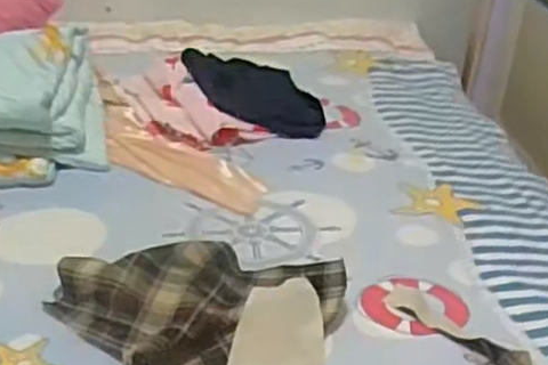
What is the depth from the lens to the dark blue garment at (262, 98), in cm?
152.1
